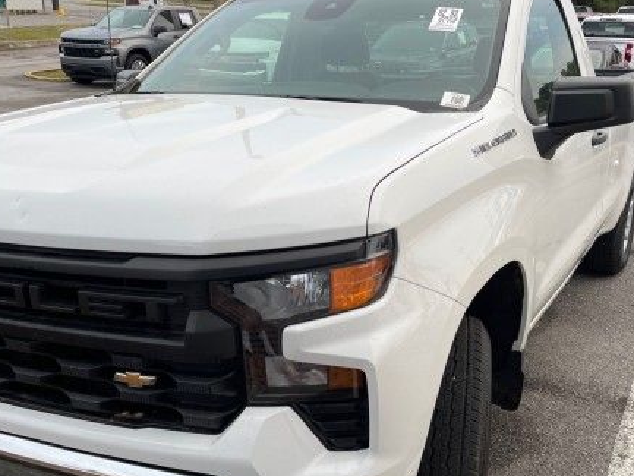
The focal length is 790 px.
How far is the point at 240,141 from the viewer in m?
2.23

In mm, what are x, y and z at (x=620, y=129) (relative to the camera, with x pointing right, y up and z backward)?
(1700, 606, -4417)

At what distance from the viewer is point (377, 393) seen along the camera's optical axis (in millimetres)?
1772

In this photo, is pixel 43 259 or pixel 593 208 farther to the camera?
pixel 593 208

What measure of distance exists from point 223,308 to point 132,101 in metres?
1.64

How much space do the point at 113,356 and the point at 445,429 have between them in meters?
0.93

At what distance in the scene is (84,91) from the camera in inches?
675

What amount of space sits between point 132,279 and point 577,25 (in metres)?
3.20

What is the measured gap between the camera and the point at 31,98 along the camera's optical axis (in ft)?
50.4

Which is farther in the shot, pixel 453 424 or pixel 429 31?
pixel 429 31

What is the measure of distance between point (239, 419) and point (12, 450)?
1.96 ft

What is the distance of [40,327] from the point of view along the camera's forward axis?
6.08 ft

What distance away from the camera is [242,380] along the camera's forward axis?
1.78 m

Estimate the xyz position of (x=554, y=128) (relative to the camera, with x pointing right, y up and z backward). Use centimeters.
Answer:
(84, 39, -279)

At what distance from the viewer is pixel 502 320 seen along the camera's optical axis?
2740 mm

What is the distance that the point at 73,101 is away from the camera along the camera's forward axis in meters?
3.31

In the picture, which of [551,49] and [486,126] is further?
[551,49]

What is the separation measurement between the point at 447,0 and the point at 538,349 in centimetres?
196

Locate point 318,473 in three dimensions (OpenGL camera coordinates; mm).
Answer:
(3, -536, -1766)

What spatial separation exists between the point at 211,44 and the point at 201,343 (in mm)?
2279

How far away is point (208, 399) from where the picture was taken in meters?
1.79

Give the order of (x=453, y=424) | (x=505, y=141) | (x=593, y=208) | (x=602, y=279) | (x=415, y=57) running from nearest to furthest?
(x=453, y=424)
(x=505, y=141)
(x=415, y=57)
(x=593, y=208)
(x=602, y=279)

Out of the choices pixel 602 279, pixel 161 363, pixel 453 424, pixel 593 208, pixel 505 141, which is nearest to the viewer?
pixel 161 363
